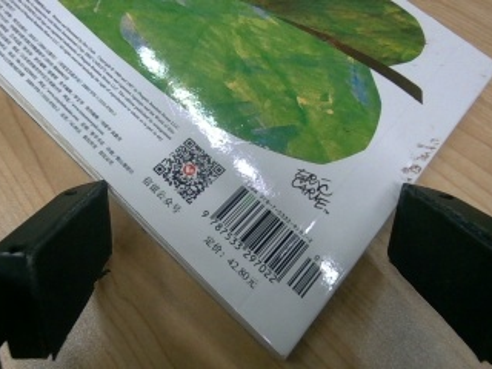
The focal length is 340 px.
With y measured downward from the top of the image, whose center has the higher y number, the barcode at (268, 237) or the book? Answer in JSON. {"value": "the barcode"}
Ranking the objects by how close they appear to the image's bottom edge, closest first, does the barcode rank above the book? Answer in JSON. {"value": "yes"}
